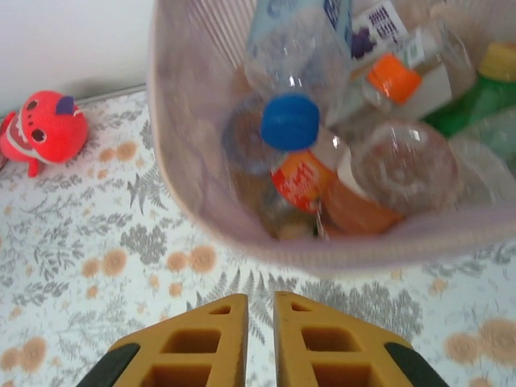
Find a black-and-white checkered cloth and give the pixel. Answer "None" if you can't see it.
None
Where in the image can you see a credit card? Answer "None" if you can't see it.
None
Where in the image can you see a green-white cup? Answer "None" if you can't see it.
None
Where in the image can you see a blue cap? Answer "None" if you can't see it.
(290, 121)
